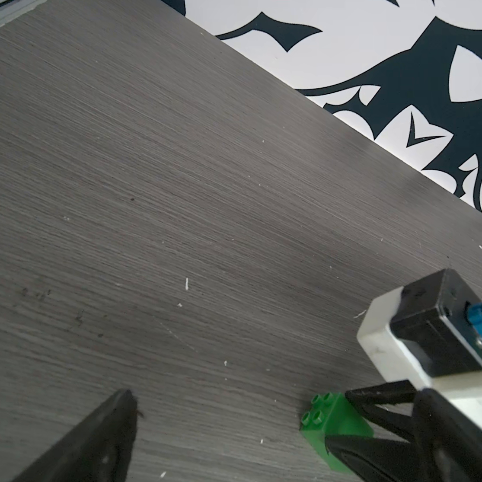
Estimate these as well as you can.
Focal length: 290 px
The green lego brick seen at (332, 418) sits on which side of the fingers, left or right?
right
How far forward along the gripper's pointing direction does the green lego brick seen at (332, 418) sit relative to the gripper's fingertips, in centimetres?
7.2
